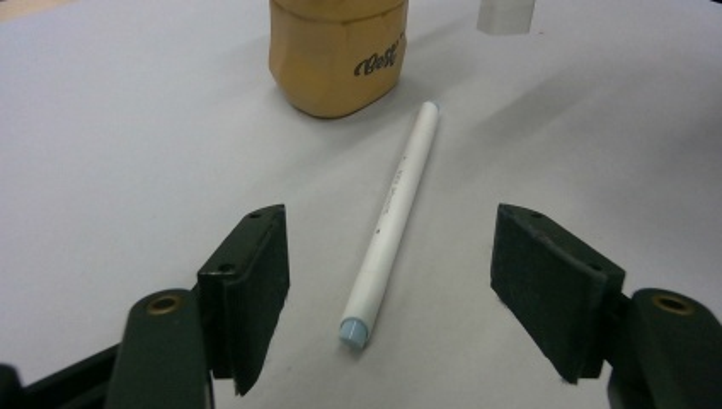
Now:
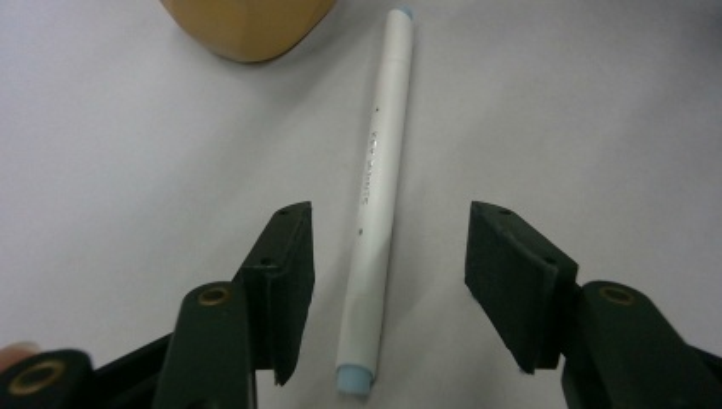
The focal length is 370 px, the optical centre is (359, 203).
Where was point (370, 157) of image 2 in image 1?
[394, 186]
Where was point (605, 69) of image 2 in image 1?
[577, 165]
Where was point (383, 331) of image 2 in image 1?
[382, 310]
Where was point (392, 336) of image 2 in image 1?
[388, 315]
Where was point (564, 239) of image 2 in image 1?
hidden
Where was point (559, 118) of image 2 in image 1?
[539, 190]
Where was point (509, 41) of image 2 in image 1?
[508, 136]
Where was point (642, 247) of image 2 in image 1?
hidden
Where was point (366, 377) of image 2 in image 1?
[364, 332]
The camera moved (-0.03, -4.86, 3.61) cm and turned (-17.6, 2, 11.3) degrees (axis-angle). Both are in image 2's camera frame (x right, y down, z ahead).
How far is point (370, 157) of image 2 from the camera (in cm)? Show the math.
In image 1: (394, 186)
Lens distortion: small
With the camera's turn undone = (394, 186) rotated by (17.6, -2, -11.3) degrees = (367, 62)
Disparity in y = 62 - 157 = -95 px
Pixels from centre = 62 - 203 = -141 px
Depth = (focal length * move down - pixels from centre * move ahead) / disparity = (370 * (-4.86) - (-141) * 3.61) / (-95) = (-1798.2 - (-509.01)) / (-95) = -1289.19 / (-95) = 13.6 cm
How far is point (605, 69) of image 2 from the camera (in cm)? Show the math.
In image 1: (577, 165)
Lens distortion: small
With the camera's turn undone = (577, 165) rotated by (17.6, -2, -11.3) degrees = (557, -1)
Disparity in y = -1 - 69 = -70 px
Pixels from centre = -1 - 203 = -204 px
Depth = (focal length * move down - pixels from centre * move ahead) / disparity = (370 * (-4.86) - (-204) * 3.61) / (-70) = (-1798.2 - (-736.44)) / (-70) = -1061.76 / (-70) = 15.2 cm
